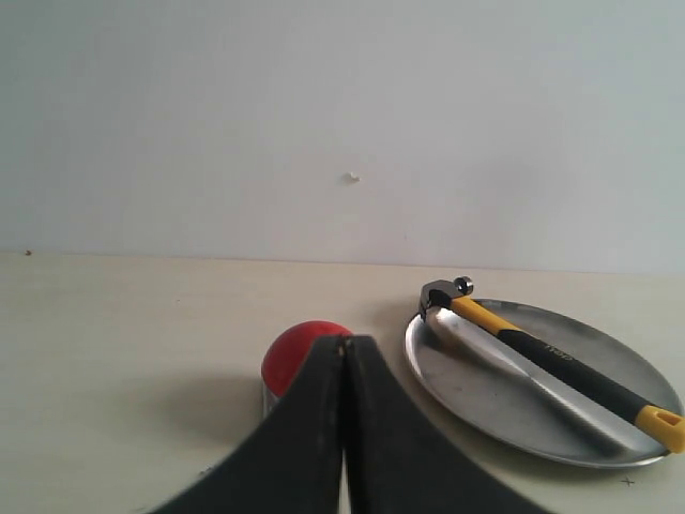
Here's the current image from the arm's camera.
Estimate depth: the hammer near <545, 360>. It's roughly 19.0 inches from the lens.
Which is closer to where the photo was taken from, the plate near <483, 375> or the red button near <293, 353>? The red button is in front.
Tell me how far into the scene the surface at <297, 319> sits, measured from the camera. Roughly 22.8 inches from the viewpoint.
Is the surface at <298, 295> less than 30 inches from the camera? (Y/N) Y
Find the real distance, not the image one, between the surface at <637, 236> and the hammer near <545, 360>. Approximately 16.4 inches.
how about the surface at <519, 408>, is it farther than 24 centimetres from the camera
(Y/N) Y
